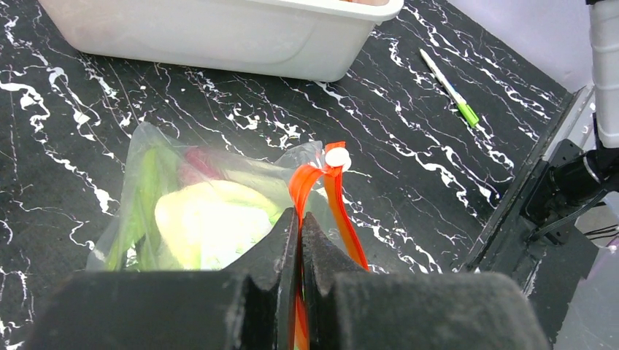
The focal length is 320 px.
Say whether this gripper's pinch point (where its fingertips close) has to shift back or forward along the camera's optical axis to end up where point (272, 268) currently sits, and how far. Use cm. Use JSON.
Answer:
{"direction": "back", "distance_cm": 6.7}

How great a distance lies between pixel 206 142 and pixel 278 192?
11.1cm

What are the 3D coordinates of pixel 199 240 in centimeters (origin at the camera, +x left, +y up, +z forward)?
(10.1, -6.1, 30.7)

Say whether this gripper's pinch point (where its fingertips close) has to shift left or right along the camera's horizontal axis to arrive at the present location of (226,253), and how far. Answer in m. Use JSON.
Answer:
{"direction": "left", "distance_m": 0.072}

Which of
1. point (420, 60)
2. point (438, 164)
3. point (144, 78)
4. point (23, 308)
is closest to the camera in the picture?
point (23, 308)

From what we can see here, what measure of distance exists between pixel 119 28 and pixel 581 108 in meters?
0.770

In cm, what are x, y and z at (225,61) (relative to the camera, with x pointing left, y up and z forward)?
(10.3, 15.3, 41.3)

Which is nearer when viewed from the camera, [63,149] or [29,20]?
[63,149]

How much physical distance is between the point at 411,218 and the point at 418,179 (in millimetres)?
62

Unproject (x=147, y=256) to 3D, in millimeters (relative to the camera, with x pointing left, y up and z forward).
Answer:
(158, -79, 316)

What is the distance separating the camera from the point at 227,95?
424mm

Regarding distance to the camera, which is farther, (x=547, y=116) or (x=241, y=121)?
(x=547, y=116)

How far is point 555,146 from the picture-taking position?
52.0 centimetres

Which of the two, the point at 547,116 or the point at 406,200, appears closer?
the point at 406,200

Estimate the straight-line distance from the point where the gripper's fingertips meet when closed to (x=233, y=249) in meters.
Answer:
0.176

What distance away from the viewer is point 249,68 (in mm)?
427

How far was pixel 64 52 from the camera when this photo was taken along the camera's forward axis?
1.311 feet

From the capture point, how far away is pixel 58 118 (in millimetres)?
360

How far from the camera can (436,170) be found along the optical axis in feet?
1.464

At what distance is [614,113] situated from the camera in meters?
0.335

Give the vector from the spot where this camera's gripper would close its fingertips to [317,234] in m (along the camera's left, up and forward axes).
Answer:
(-0.007, -0.001, -0.038)

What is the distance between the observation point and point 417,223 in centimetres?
40.2

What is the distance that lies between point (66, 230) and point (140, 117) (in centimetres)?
15.1

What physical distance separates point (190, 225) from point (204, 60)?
223 mm

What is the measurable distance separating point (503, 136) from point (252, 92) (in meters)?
0.404

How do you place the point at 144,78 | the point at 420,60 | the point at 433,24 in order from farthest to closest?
1. the point at 433,24
2. the point at 420,60
3. the point at 144,78

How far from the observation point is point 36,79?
375mm
